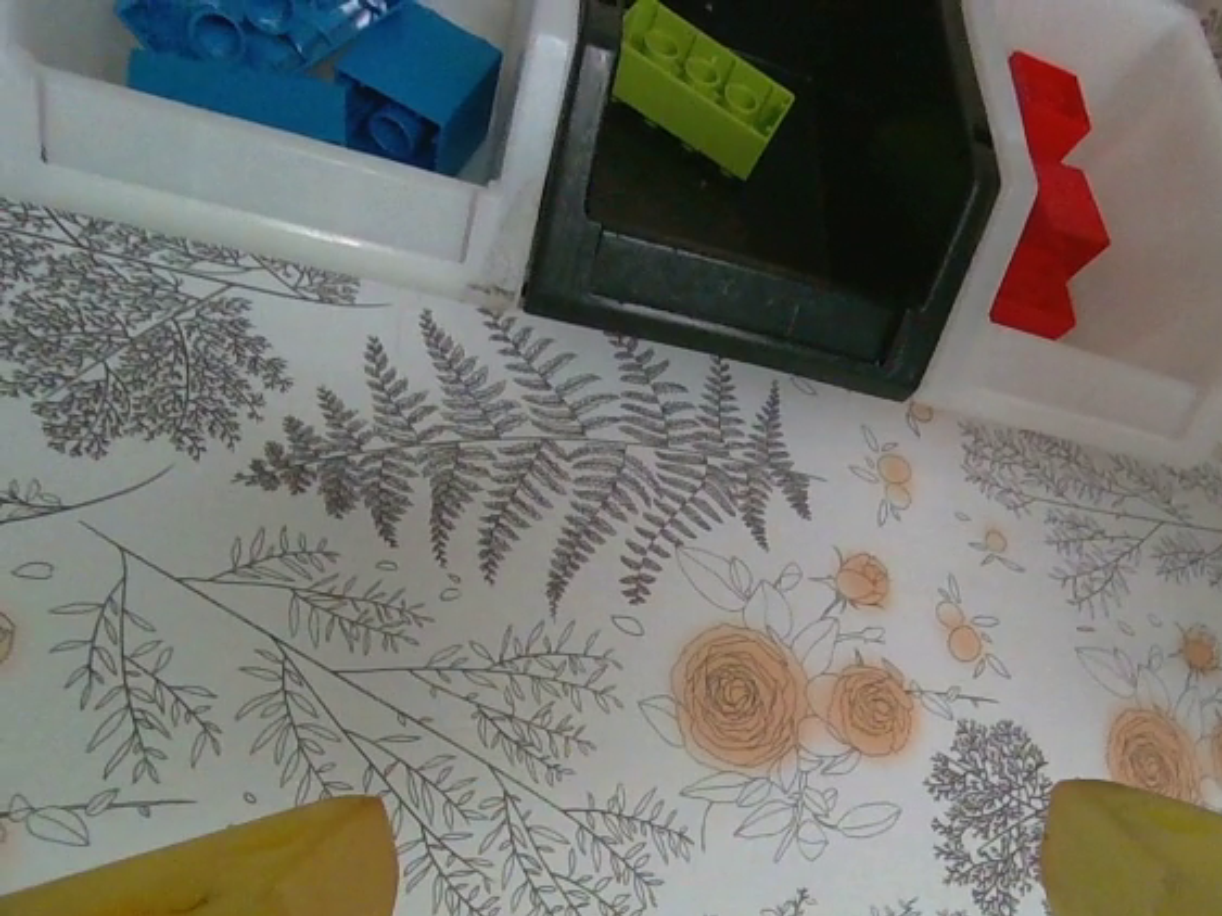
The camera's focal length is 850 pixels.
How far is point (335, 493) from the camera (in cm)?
21.1
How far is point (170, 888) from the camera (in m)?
0.07
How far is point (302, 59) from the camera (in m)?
0.23
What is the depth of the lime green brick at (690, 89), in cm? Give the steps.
True size ≈ 3.5 cm
Opposite edges: (665, 128), (720, 45)
Size in pixels = √((720 − 665)² + (128 − 45)²) = 100 px
Depth = focal length × true size ÷ size in pixels = 850 × 3.5 ÷ 100 = 29.8 cm
